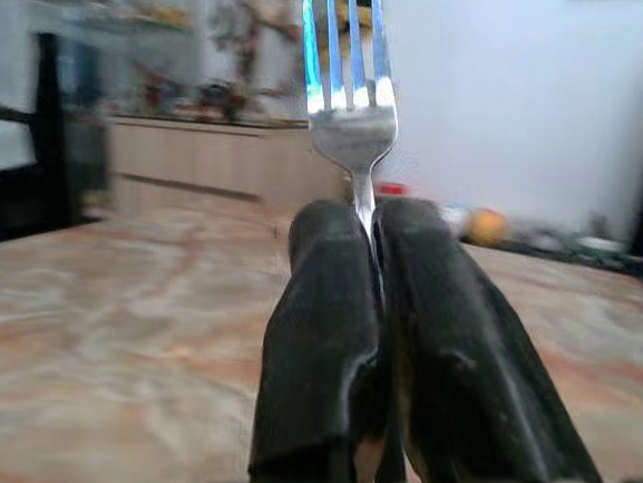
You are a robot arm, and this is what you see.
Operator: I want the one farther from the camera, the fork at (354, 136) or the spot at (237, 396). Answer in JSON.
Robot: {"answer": "spot at (237, 396)"}
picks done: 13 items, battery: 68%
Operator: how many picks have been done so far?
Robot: 13 items
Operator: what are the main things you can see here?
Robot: a fork, black gripper fingers, a marbled surface, a blurry cabinet
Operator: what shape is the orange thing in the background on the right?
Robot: roundish
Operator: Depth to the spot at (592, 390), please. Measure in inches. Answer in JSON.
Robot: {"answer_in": 16.5}
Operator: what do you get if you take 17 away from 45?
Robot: 28
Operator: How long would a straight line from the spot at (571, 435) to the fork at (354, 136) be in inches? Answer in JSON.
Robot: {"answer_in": 2.9}
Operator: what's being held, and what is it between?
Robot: the fork is held between the two black gripper fingers.
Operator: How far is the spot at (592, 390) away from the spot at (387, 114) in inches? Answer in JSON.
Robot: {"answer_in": 16.6}
